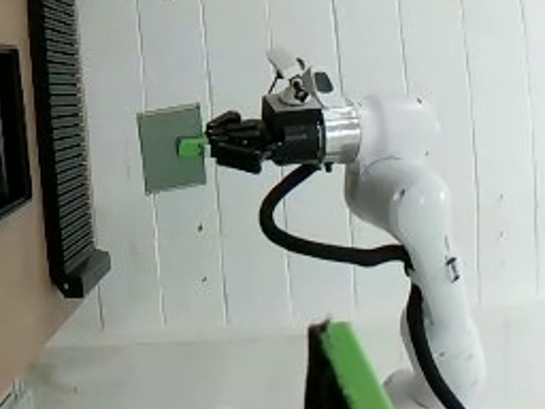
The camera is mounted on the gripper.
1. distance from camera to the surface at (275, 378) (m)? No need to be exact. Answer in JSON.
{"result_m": 2.3}
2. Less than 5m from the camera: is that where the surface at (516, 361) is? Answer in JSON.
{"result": true}
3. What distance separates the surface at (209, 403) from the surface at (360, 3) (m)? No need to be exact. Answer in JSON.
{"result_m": 1.3}
